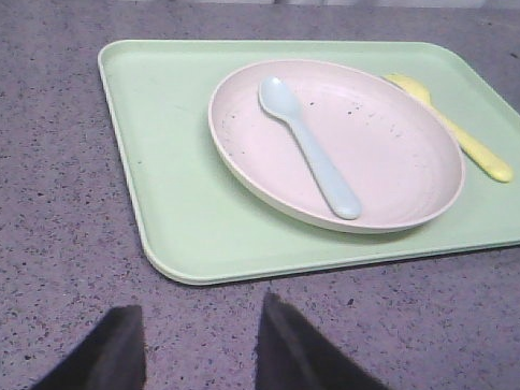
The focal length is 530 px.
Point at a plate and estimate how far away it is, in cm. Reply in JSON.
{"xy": [389, 145], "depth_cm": 44.4}
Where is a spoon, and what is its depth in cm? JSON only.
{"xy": [496, 169], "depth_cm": 44.1}
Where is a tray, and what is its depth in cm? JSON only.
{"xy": [207, 233], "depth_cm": 35.2}
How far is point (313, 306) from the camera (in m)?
0.328
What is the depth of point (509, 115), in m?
0.502
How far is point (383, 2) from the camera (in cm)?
66.8
